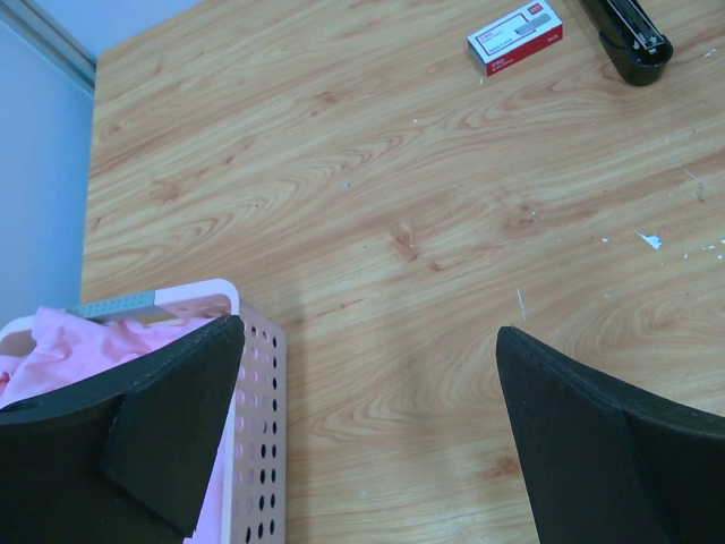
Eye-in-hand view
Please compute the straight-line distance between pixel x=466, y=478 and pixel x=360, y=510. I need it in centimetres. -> 7.2 cm
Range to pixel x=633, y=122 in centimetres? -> 32.3 cm
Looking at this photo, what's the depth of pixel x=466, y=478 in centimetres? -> 27.5 cm
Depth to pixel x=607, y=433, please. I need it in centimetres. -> 7.8 cm
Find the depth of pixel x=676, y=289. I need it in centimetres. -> 27.6 cm
